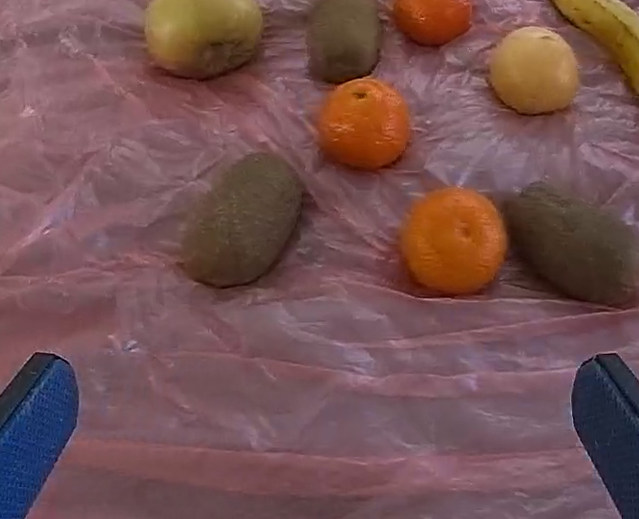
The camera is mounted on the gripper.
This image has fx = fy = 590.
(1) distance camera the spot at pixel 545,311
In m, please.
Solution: About 0.228 metres from the camera.
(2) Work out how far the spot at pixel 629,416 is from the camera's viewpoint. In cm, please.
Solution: The spot at pixel 629,416 sits about 8.6 centimetres away.
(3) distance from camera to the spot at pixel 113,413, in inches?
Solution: 8.2 inches or so.
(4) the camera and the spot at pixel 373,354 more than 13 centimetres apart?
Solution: yep
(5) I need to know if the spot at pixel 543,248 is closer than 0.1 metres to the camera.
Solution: nope
